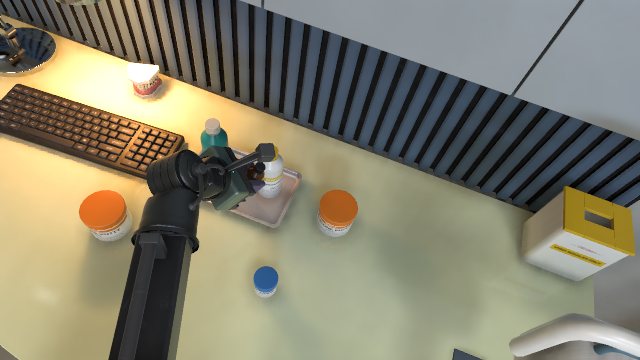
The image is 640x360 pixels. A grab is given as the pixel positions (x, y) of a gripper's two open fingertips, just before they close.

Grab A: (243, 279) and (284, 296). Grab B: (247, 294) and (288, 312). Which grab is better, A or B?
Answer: A

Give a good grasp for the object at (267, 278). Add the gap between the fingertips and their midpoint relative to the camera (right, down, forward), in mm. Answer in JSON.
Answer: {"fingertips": [[248, 282], [282, 284]], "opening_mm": 67, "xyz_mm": [-108, 205, 816]}

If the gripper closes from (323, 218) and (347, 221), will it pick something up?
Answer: No

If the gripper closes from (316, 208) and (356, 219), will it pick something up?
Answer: Yes

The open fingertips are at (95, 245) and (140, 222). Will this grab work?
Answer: No

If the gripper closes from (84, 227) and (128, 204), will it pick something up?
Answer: Yes

